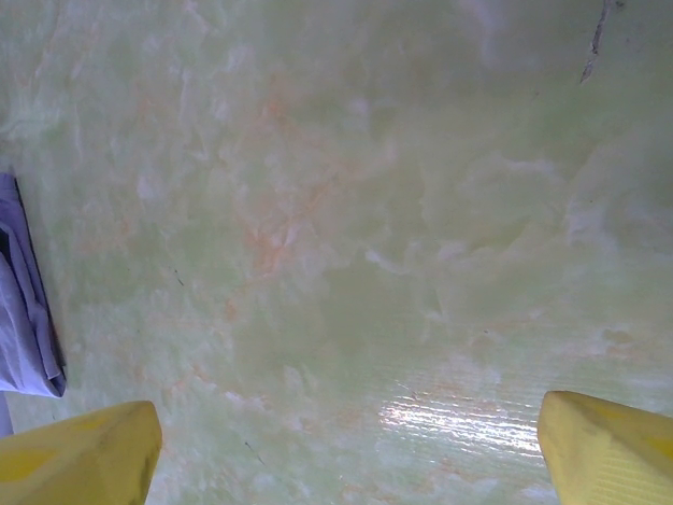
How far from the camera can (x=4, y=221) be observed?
1.361 feet

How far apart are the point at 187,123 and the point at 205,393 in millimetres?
172

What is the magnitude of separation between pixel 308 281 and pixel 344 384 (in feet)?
0.174

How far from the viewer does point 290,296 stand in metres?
0.215

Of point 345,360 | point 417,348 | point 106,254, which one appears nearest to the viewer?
point 417,348

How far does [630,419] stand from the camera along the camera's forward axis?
75 mm

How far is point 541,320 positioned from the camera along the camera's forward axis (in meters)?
0.143

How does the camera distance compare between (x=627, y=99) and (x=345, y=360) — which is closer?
(x=627, y=99)

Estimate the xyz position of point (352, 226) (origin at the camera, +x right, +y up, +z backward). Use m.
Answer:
(0.007, 0.011, -0.184)

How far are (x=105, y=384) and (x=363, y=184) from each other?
329 millimetres

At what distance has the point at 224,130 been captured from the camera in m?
0.224

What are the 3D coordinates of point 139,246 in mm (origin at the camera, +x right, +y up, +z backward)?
(-140, 5, -298)

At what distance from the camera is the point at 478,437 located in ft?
0.540

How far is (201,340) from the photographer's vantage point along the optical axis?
270mm

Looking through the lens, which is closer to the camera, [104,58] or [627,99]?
[627,99]

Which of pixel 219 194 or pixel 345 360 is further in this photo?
pixel 219 194

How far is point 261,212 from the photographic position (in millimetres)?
217

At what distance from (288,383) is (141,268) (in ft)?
0.487

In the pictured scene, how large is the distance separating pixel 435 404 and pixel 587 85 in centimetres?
12.9

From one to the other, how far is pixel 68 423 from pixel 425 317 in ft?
0.414

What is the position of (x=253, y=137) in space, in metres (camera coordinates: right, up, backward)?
(-0.042, 0.058, -0.212)

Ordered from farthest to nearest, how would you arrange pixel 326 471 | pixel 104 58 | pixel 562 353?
pixel 104 58 → pixel 326 471 → pixel 562 353

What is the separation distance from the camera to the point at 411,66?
0.156 meters
